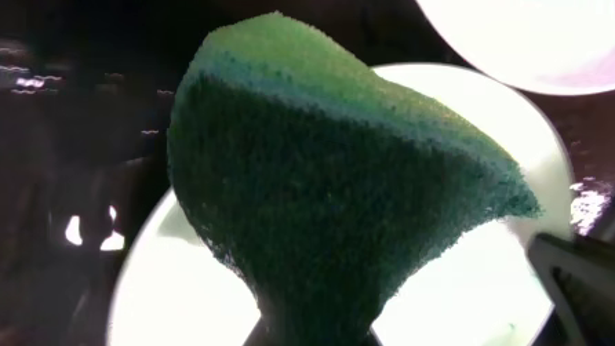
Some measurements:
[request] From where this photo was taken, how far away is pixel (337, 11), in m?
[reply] Its depth is about 0.143 meters.
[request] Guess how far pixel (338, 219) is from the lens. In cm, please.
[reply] Looks like 7.0 centimeters.
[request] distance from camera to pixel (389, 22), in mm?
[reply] Close to 151 millimeters.
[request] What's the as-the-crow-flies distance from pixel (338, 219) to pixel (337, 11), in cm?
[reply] Somewhere around 9.4 centimeters.
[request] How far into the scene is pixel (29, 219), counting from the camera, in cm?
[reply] That's 13.4 centimeters.
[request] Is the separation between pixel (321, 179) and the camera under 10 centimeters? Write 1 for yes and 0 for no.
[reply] 1
